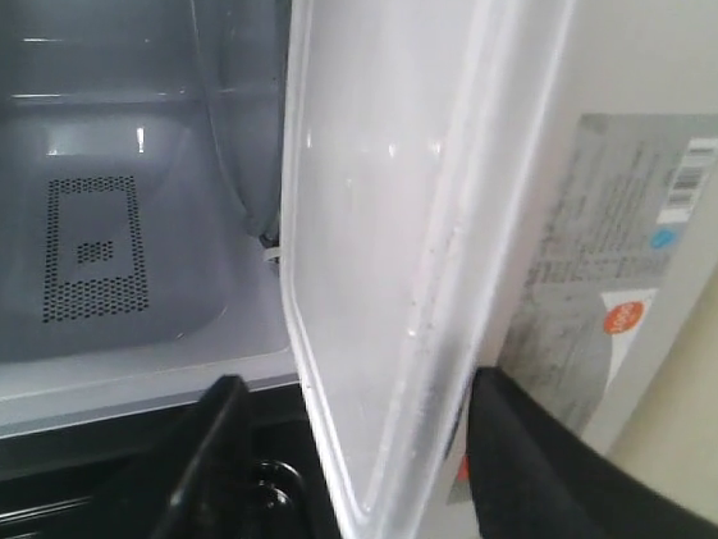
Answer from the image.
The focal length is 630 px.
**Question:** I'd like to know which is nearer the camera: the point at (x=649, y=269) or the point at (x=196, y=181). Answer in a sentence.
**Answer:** The point at (x=649, y=269) sits closer.

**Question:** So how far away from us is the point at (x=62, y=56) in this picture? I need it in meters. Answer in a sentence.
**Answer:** It's 0.455 meters away.

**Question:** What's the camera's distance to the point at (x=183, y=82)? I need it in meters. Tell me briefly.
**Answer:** Somewhere near 0.493 meters.

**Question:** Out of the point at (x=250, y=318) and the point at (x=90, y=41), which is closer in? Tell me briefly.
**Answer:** Going with the point at (x=250, y=318).

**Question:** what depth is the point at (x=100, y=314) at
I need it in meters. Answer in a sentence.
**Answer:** The point at (x=100, y=314) sits about 0.368 meters away.

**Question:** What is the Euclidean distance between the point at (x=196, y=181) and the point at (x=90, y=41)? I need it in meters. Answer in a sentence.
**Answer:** I'd say 0.124 meters.

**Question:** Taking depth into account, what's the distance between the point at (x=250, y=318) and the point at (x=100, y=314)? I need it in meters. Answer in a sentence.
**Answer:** I'd say 0.091 meters.

